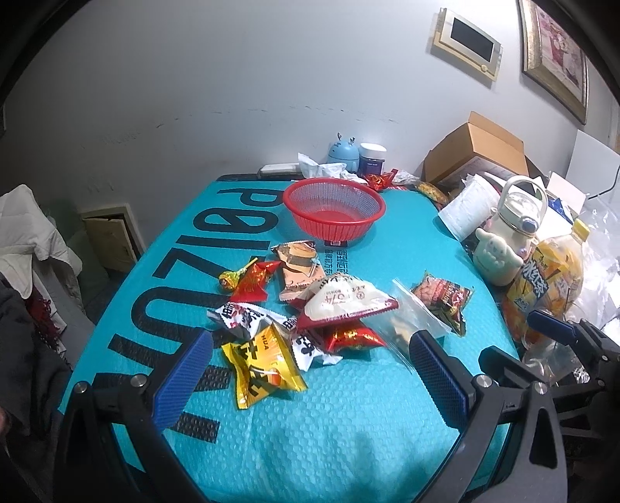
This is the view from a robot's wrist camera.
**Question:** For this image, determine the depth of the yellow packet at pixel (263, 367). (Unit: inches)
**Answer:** approx. 7.7 inches

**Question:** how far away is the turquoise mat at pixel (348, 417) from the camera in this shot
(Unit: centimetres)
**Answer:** approx. 18.9 centimetres

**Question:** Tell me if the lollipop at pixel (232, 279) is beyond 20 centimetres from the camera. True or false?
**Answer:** true

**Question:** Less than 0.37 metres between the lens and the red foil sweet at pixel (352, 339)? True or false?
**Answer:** true

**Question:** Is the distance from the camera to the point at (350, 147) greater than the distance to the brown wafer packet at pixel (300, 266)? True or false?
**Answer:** true

